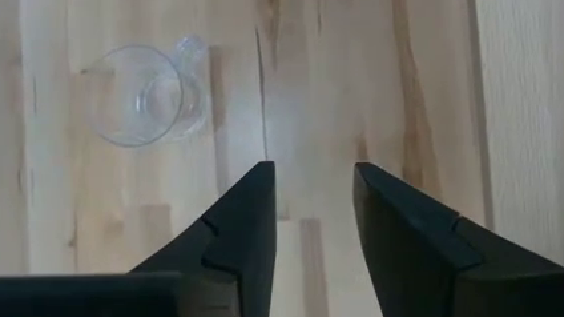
- To push the cup off the farther of the photo's left and right edges, which side of it do I poke, right or left?
= left
- Which way, left or right, is the wrong direction to pan the camera to centre the cup?
= right
